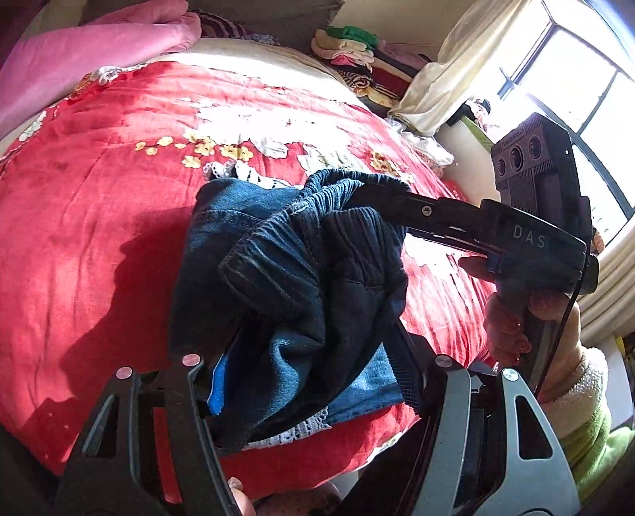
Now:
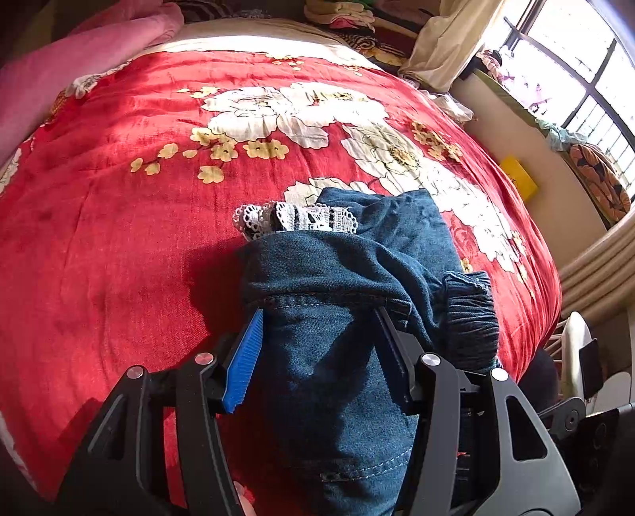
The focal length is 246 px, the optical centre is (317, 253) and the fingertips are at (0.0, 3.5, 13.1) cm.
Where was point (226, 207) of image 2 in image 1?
[197, 184]
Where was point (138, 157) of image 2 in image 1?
[142, 141]
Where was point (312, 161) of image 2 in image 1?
[269, 166]
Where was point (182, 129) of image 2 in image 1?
[178, 127]
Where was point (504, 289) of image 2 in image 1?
[430, 290]
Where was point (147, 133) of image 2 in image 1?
[153, 126]
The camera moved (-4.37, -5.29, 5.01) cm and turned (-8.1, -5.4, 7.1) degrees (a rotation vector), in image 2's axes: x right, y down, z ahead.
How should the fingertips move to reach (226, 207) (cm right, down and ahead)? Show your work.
Same point in image 1: (197, 184)
Lens distortion: too large to triangulate
Depth by eye ≈ 17.2 cm
Right of the camera ≈ -6.7 cm
Down from the camera ≈ -3.5 cm
From the fingertips = (right, down, depth) − fingertips = (-6.7, -3.5, 17.2) − (0.0, 3.5, 13.1) = (-6.7, -7.0, 4.1) cm
Would closing now pinch that exact spot? no
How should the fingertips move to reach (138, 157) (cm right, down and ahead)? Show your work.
Same point in image 1: (142, 141)
Lens distortion: too large to triangulate
Depth by eye ≈ 17.0 cm
Right of the camera ≈ -16.6 cm
Down from the camera ≈ -8.9 cm
From the fingertips = (right, down, depth) − fingertips = (-16.6, -8.9, 17.0) − (0.0, 3.5, 13.1) = (-16.6, -12.4, 3.9) cm
Would closing now pinch that exact spot? no
